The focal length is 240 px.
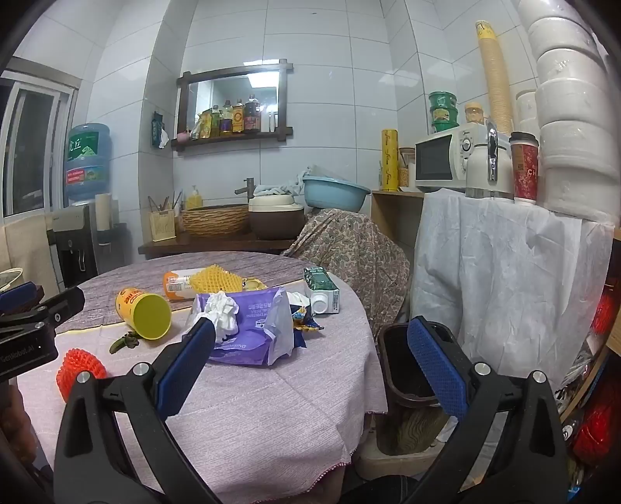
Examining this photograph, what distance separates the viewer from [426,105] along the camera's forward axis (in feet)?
3.195

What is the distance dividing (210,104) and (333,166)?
35.51 inches

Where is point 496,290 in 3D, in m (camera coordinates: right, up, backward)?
(0.411, -0.092, -0.409)

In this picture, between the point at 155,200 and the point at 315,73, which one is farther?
the point at 315,73

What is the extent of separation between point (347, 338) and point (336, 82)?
1510 mm

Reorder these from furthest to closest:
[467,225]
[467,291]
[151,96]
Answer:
[151,96] → [467,225] → [467,291]

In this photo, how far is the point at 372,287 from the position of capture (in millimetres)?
1051

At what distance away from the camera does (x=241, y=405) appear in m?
0.207

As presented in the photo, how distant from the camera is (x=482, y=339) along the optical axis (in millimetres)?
404

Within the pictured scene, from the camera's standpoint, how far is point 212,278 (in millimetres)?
420

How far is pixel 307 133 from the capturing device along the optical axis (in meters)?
1.327

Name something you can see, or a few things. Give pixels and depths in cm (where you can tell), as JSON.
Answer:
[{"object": "white-draped stand", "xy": [505, 279], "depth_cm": 39.1}, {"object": "green carton", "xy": [321, 290], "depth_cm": 39.3}, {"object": "dark bin", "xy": [411, 365]}, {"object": "microwave", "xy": [439, 161], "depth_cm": 83.4}, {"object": "purple wrapper", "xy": [248, 330], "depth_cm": 29.1}]

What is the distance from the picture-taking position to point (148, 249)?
3.191ft

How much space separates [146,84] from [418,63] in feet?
4.854

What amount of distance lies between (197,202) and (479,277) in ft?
4.695

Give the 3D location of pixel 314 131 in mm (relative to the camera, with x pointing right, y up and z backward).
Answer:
(18, 722, -1327)

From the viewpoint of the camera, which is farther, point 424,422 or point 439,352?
point 424,422

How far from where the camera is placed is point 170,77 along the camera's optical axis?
101.2 cm
